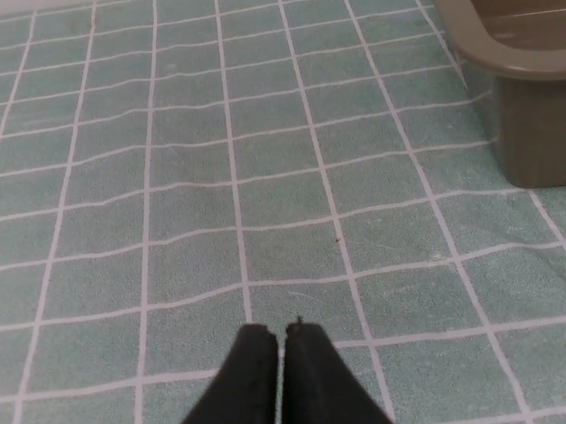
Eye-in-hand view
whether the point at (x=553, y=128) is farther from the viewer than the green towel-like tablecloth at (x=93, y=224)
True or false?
False
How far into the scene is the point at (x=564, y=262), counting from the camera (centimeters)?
30.5 centimeters
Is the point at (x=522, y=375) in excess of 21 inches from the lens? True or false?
False
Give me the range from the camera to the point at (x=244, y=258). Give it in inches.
12.8 inches
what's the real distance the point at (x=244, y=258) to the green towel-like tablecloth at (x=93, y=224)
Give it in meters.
0.085 meters
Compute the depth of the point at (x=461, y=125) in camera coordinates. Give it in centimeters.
38.5 centimeters
